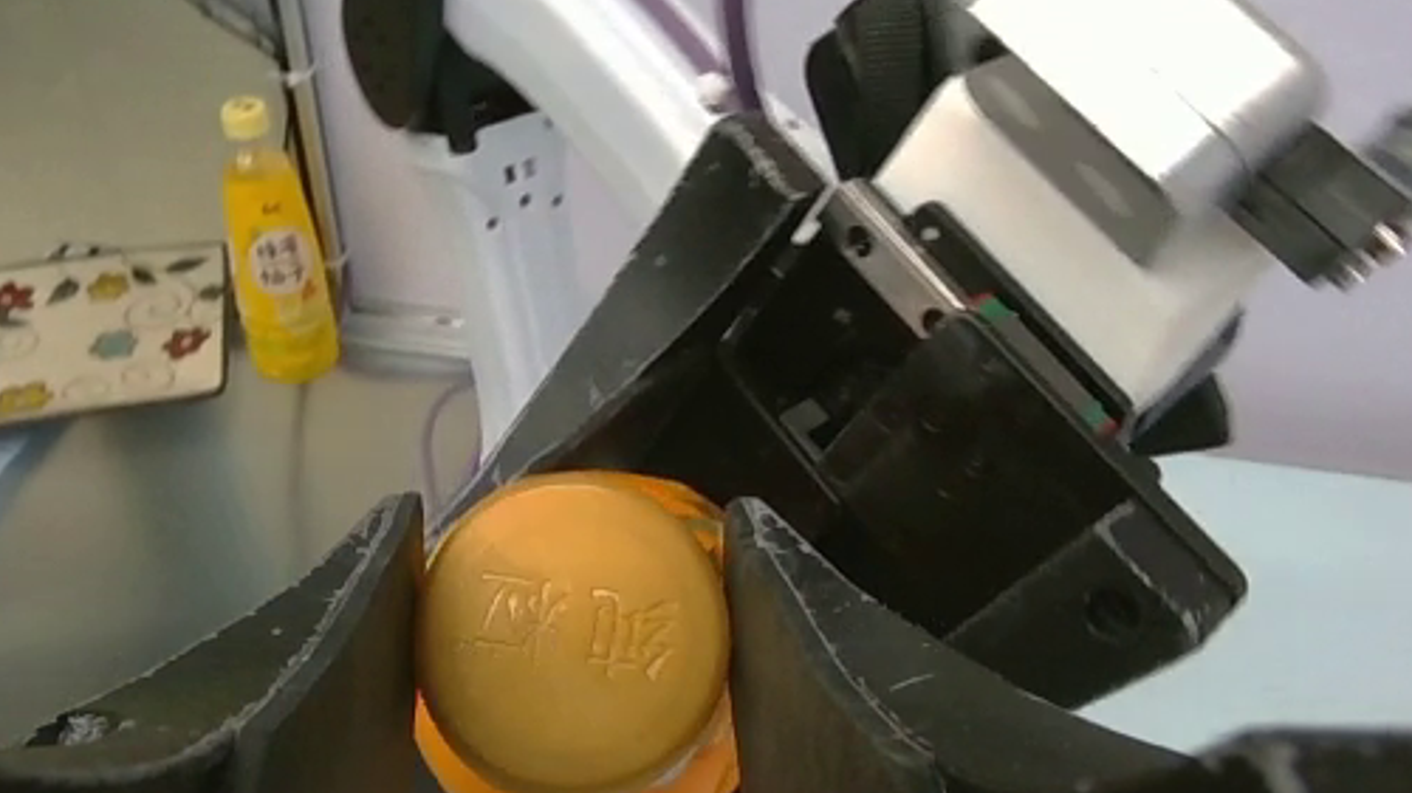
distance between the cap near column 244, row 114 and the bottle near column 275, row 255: 10.1 centimeters
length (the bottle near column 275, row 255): 22.0 centimeters
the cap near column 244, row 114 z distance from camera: 73.7 centimeters
